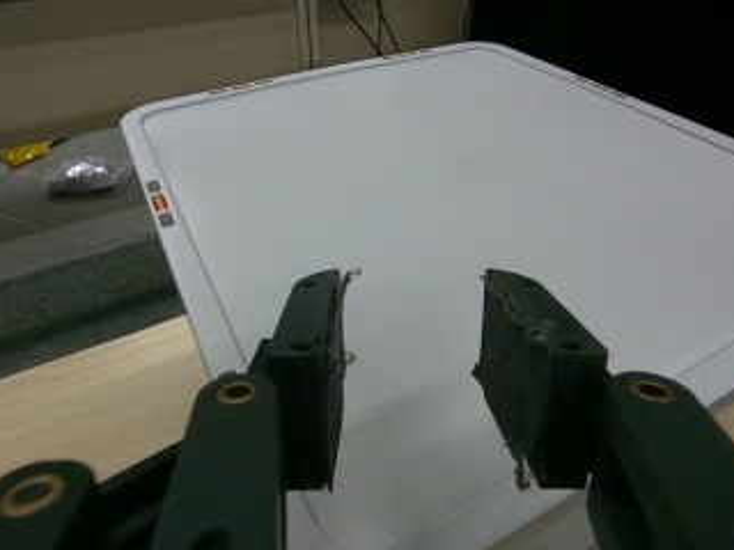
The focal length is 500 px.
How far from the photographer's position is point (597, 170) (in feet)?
0.699

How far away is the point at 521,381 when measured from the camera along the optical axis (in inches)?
3.18

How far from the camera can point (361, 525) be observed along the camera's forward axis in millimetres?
104

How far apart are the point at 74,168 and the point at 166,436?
181.1 centimetres

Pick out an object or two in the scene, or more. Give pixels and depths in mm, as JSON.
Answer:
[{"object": "white plastic shelf", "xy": [531, 195], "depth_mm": 200}]

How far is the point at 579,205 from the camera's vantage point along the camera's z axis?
19.4cm

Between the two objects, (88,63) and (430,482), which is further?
(88,63)

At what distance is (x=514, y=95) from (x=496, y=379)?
22.6 cm

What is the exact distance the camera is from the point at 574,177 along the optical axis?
0.210 meters

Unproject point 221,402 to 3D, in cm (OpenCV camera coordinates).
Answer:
(-2.0, 1.7, 6.8)

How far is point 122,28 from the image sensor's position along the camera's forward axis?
48.72 inches

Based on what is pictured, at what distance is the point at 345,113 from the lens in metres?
0.259

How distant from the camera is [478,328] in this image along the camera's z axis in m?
0.149

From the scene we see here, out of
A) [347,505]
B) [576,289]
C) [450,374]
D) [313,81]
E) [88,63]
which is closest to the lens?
[347,505]

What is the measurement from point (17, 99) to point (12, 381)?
1.201 meters

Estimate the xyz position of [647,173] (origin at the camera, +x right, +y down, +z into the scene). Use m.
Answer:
(0.120, -0.044, 0.210)

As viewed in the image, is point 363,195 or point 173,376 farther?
point 173,376

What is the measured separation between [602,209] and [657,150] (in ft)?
0.203
